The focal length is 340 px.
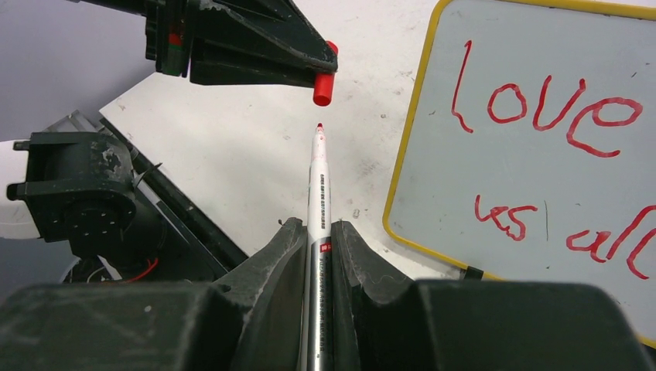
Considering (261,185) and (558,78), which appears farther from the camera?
(261,185)

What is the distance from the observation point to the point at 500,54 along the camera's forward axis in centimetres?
21.3

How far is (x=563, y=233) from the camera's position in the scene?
0.242m

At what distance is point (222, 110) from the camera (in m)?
0.479

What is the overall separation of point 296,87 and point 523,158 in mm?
331

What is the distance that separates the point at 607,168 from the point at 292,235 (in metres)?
0.215

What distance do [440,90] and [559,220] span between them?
0.127m

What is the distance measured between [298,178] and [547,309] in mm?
370

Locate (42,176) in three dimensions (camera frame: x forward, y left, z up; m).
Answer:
(0.250, 0.214, 0.006)

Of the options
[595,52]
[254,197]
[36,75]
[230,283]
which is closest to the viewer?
[230,283]

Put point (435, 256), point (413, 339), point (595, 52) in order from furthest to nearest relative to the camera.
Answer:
1. point (435, 256)
2. point (595, 52)
3. point (413, 339)

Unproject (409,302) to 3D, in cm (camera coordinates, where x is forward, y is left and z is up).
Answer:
(3.4, -0.9, -1.2)

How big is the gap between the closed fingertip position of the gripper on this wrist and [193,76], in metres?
0.117

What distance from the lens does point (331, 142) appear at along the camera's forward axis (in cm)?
41.9

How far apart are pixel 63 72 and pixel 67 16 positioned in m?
0.078

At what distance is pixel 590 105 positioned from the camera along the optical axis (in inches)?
7.98

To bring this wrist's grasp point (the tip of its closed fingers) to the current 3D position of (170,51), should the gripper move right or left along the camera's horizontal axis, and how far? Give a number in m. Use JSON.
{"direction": "left", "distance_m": 0.077}

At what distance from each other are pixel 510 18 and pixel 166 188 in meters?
0.393

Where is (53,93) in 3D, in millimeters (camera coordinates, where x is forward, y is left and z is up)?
(485, 397, 134)

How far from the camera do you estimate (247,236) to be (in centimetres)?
36.5

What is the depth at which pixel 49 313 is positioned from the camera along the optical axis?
0.030m

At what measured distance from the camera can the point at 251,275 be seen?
8.3cm

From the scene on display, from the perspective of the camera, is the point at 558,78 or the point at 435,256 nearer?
the point at 558,78

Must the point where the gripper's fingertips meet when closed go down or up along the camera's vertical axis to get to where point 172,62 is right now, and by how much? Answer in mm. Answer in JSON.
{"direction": "up", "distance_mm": 84}

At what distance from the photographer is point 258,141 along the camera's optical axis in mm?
436

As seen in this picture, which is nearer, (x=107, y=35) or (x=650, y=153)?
(x=650, y=153)

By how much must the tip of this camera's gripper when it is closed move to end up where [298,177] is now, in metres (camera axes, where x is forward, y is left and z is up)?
(0.248, 0.029, 0.027)
